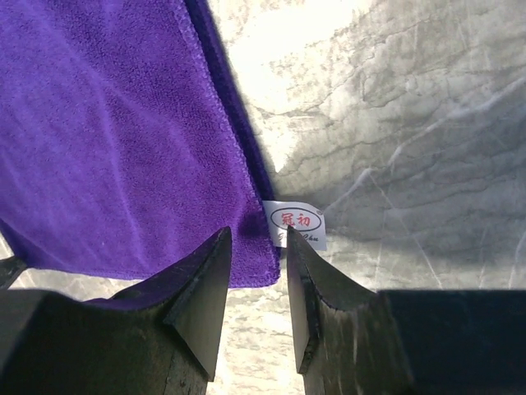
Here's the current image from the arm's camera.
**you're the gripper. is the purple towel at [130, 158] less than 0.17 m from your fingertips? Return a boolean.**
True

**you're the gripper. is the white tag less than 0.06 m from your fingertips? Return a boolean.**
True

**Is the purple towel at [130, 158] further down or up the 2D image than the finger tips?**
Up

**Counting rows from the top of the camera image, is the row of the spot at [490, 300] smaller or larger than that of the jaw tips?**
Larger

